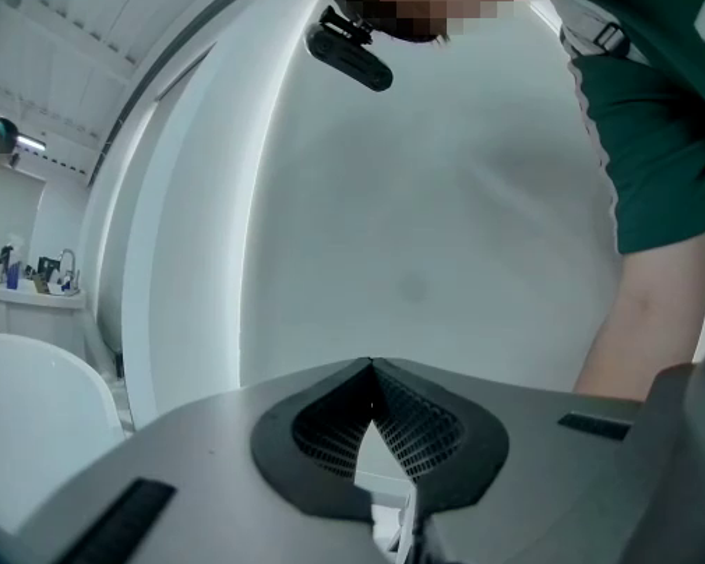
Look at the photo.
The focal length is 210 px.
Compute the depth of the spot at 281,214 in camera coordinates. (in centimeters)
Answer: about 38cm
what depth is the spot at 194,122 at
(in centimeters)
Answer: about 29cm
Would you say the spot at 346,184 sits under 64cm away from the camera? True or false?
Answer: true
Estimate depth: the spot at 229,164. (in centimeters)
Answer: about 38cm
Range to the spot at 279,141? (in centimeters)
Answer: about 41cm
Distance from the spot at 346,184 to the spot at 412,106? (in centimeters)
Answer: about 19cm
